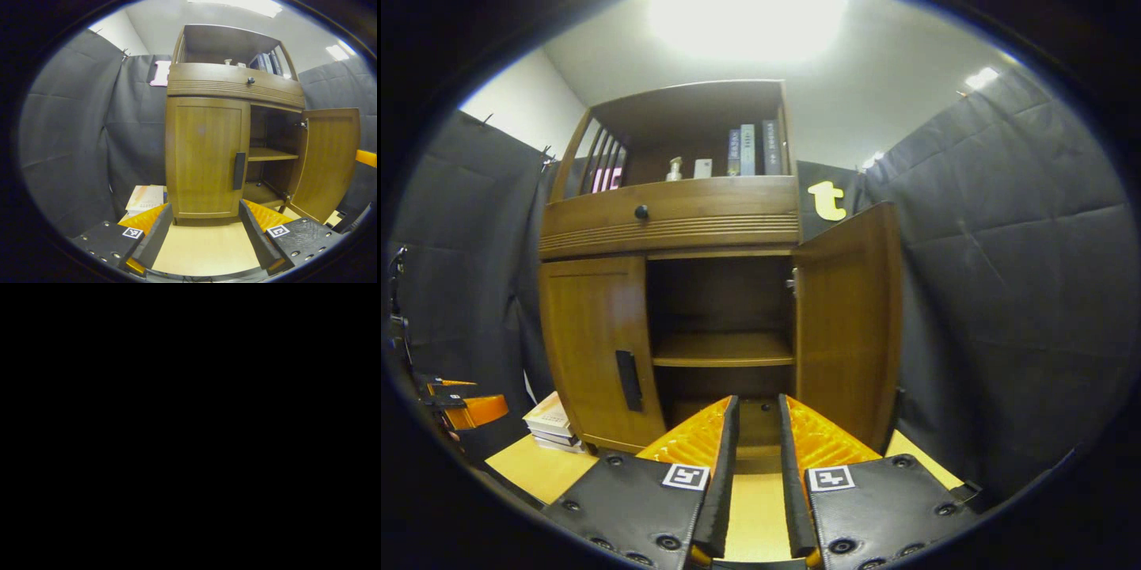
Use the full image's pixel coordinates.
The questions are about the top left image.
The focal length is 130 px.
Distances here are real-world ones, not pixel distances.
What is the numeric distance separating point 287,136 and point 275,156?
2.48 inches

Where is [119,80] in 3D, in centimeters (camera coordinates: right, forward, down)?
(-18.4, 25.1, -17.3)

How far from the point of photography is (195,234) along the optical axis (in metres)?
0.128

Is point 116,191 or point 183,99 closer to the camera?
point 183,99

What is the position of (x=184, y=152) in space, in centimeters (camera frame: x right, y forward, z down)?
(-0.4, 12.1, 1.2)

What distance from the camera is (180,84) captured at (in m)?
0.114

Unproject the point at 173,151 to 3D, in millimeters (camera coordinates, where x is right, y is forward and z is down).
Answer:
(-15, 122, 11)

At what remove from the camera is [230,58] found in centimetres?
19.6

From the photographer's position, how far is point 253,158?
4.76 inches

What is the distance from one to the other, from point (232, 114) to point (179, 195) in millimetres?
113

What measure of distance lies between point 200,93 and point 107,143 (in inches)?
9.83

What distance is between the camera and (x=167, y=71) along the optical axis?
0.895ft

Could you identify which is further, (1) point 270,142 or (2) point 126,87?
(2) point 126,87

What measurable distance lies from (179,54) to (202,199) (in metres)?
0.212

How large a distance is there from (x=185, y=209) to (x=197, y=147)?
0.288 ft

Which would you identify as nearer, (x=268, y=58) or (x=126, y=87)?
(x=268, y=58)

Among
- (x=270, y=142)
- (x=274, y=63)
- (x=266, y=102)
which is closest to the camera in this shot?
(x=266, y=102)

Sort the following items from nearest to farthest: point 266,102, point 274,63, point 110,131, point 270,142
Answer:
point 266,102
point 274,63
point 270,142
point 110,131

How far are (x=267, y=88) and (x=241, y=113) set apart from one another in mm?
49

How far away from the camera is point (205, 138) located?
0.118m

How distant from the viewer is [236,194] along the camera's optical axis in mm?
124

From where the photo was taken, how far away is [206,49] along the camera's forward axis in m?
0.183

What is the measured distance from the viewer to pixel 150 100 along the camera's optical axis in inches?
10.63
